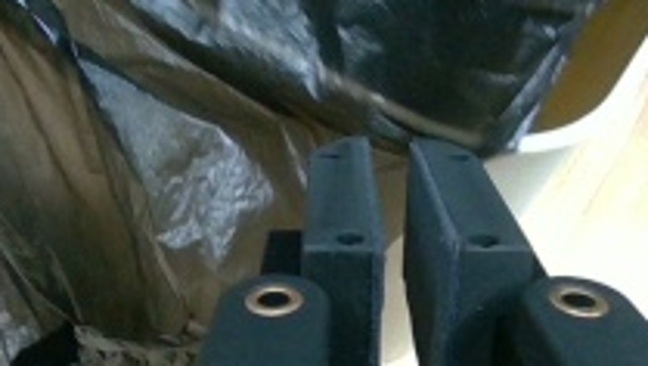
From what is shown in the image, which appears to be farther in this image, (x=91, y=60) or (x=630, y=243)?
(x=630, y=243)

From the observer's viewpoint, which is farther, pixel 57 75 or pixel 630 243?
pixel 630 243

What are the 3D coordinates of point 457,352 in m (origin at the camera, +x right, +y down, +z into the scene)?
(0.016, 0.020, 0.081)

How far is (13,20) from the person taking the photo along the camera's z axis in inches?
5.00

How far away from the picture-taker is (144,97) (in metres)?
0.14

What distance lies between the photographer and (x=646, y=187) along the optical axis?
27.1cm

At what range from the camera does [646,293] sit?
247mm

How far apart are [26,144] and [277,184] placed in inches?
2.06

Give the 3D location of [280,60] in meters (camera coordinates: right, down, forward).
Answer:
(-0.009, -0.025, 0.135)

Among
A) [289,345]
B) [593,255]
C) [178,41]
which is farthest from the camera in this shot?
[593,255]

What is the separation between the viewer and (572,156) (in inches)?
10.91

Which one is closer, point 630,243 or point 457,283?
point 457,283

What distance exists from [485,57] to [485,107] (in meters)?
0.01

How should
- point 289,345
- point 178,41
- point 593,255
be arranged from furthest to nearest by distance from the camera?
point 593,255 → point 178,41 → point 289,345

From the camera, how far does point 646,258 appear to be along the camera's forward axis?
0.26m

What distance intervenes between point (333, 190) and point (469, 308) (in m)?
0.03

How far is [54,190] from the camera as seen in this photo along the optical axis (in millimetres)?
141

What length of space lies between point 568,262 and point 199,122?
0.17m

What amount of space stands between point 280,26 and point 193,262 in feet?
0.17

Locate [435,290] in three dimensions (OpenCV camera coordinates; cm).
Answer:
(1.4, 1.3, 8.5)

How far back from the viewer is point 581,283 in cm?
7.5

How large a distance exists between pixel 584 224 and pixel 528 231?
0.02 m

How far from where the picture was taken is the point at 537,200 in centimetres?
26.5
